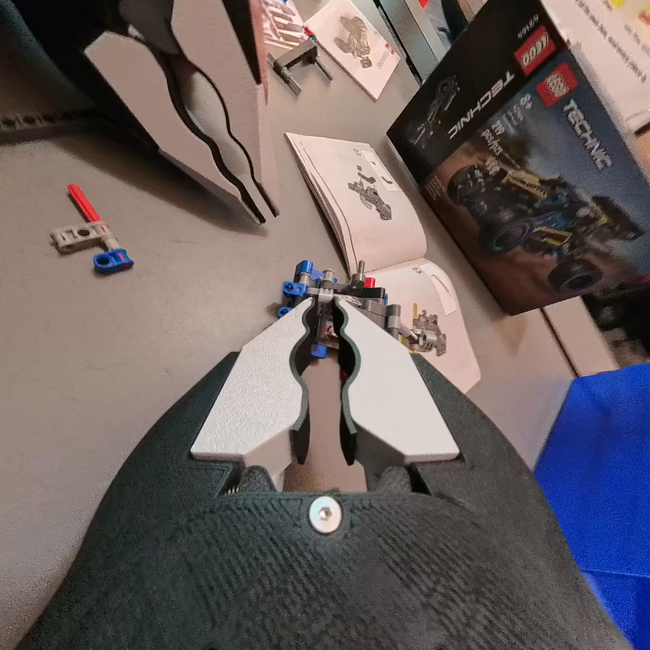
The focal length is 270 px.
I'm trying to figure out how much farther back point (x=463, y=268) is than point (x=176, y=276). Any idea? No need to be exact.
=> 16 cm.
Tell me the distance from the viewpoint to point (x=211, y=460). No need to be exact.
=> 6 cm.
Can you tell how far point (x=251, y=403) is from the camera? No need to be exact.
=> 8 cm.
